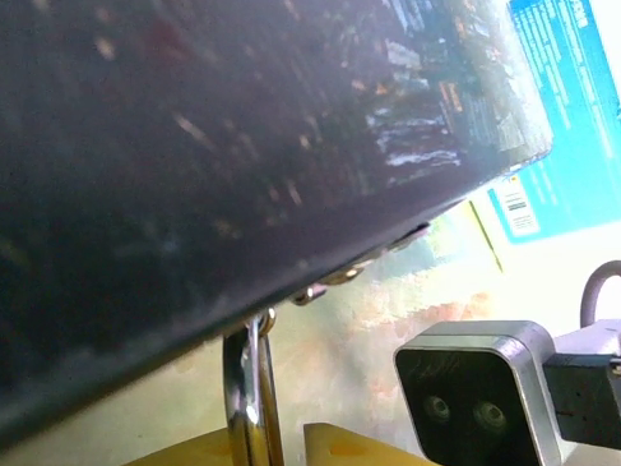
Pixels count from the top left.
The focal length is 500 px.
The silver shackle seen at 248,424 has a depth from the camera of 0.067 m.
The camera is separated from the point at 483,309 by 0.386 m.
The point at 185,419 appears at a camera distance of 0.129 m.
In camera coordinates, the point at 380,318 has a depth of 0.239 m.
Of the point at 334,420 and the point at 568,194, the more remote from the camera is the point at 568,194.
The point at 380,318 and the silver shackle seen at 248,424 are 0.177 m apart.
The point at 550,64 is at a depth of 0.348 m.
